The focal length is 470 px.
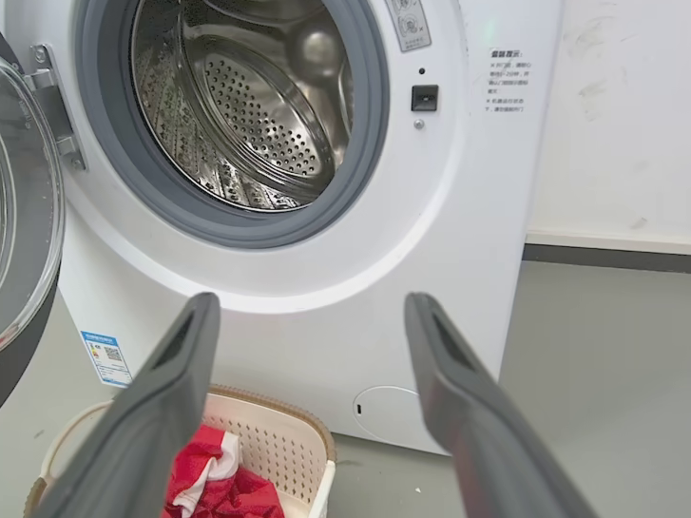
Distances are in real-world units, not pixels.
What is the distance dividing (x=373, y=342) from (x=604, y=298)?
2.096 ft

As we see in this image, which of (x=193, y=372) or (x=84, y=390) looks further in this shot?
(x=84, y=390)

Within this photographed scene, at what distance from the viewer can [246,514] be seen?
0.534 metres

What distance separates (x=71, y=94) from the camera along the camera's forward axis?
51.0 cm

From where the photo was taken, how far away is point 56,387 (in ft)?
2.607

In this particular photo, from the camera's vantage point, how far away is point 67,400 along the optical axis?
30.23 inches

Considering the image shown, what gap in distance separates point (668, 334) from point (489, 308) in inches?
22.84

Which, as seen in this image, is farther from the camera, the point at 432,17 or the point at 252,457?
the point at 252,457

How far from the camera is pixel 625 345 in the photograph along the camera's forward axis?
85.1cm

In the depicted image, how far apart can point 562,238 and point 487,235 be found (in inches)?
27.17

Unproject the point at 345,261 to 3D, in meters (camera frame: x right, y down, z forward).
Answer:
(-0.002, 0.003, 0.525)

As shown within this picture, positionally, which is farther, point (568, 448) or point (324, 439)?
point (568, 448)

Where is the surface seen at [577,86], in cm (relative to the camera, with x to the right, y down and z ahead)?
(42.9, -32.2, 92.0)

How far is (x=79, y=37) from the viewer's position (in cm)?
47.6

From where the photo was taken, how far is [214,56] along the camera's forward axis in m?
0.807

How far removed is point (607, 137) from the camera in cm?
94.9

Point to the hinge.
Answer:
[54,114]

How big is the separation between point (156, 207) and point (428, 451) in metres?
0.481
